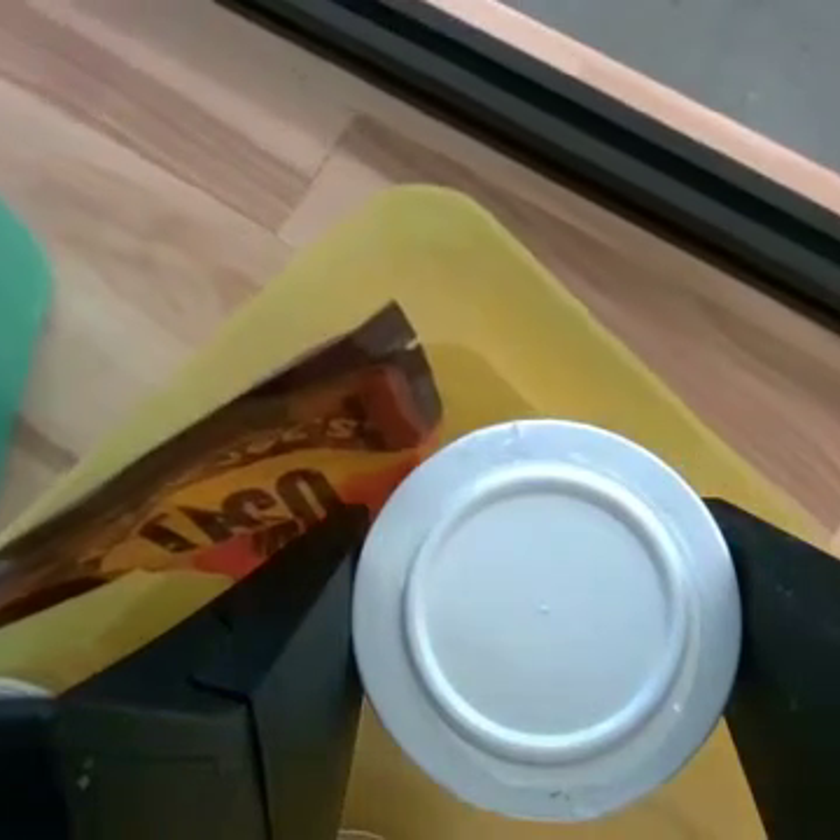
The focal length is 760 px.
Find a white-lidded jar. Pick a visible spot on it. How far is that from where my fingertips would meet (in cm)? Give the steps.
Where the fingertips would meet: at (547, 545), depth: about 10.9 cm
White-lidded jar: at (547, 605), depth: about 8.5 cm
Ahead = object depth - fingertip depth = 8.5 - 10.9 = -2.4 cm
Right of the fingertips: about -0.2 cm
Down from the fingertips: about 0.3 cm
Straight-line distance = sqrt(ahead^2 + right^2 + down^2) = sqrt((-2.4)^2 + (-0.2)^2 + 0.3^2) = 2.4 cm
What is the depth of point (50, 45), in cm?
23.3
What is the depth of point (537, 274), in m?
0.21
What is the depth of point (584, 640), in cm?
8.4
